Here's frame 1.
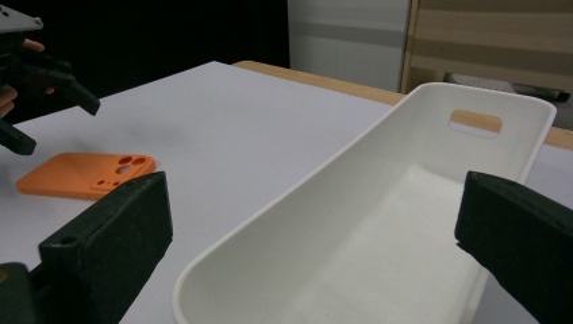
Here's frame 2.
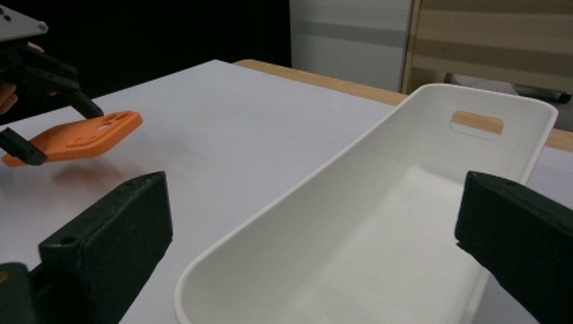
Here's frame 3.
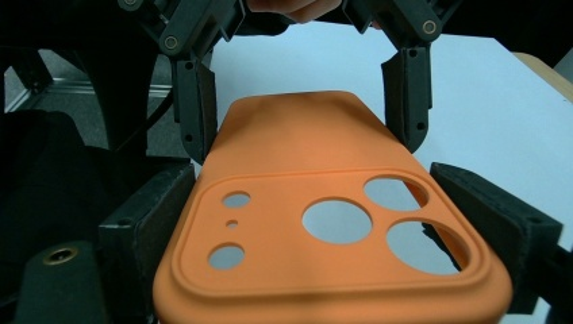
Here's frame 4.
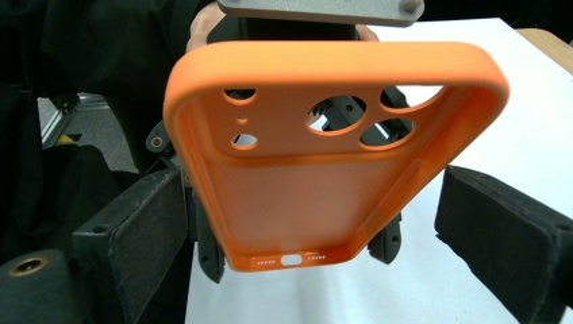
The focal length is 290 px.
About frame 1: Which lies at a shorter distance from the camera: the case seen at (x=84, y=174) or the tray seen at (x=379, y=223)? The tray.
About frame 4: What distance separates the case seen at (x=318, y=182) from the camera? About 9.0 centimetres.
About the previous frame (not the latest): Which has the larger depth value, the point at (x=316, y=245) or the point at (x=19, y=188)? The point at (x=19, y=188).
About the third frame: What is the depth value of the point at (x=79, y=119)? About 120.5 centimetres.
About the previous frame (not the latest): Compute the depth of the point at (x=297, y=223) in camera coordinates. About 7.1 centimetres.
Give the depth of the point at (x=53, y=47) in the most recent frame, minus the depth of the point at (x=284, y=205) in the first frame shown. 12.2 centimetres.
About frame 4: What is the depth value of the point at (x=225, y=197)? About 9.1 centimetres.
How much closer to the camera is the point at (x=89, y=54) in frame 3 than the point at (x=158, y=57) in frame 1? 80.6 centimetres.
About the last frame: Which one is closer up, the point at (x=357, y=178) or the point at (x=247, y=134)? The point at (x=247, y=134).
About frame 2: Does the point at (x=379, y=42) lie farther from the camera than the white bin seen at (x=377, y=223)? Yes.
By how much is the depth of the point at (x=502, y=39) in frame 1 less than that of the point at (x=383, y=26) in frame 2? 27.1 centimetres.
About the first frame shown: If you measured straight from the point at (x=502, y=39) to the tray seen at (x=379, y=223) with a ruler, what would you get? About 130.0 centimetres.
